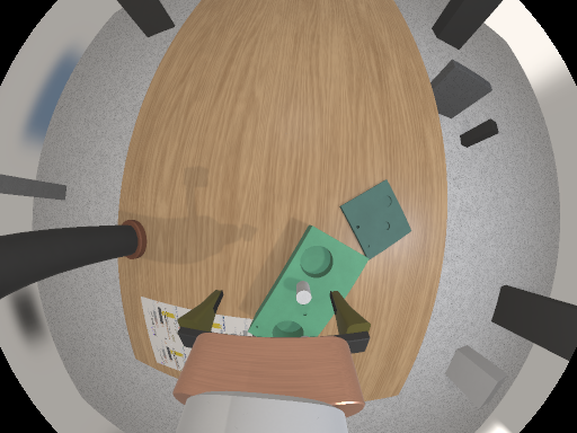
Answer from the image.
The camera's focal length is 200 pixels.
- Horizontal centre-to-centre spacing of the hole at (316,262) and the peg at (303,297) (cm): 4.2
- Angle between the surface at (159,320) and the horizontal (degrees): 0
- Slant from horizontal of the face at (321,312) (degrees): 0
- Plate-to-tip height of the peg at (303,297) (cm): 4.1
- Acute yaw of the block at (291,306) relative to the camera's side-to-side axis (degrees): 60
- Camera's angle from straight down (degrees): 3
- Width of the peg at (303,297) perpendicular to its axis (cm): 1.9
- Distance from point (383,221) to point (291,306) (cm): 21.8
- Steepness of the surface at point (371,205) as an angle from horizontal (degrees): 0
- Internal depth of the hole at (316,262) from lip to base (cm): 2.3
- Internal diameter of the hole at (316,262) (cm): 4.7
